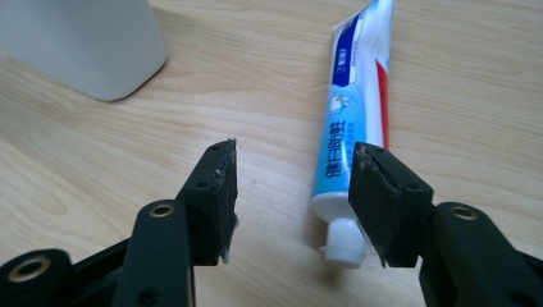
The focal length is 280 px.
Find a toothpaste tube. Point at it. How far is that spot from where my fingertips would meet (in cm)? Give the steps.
Where the fingertips would meet: at (293, 169), depth ≈ 11.2 cm
Toothpaste tube: at (355, 114), depth ≈ 14.2 cm
Ahead = object depth - fingertip depth = 14.2 - 11.2 = 3.0 cm
Right of the fingertips ≈ 3.4 cm
Down from the fingertips ≈ -2.6 cm
Distance = √(ahead² + right² + down²) = √(3.0² + 3.4² + (-2.6)²) = 5.2 cm
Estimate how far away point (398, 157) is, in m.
0.17
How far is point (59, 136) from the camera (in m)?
0.19
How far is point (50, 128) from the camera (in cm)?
19.6
